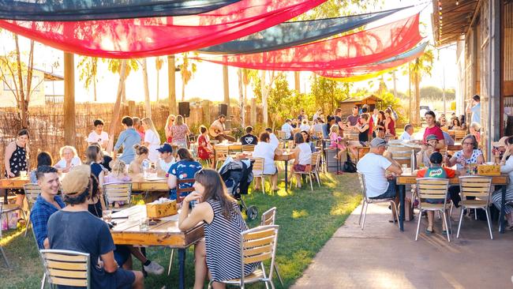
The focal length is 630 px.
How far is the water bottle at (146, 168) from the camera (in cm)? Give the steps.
Opposite edges: (146, 158), (146, 178)
Actual span ≈ 29.4 cm
Apparent span = 178 − 158 = 20 px
Depth = focal length × actual span / apparent span = 630 × 29.4 / 20 = 926.1 cm
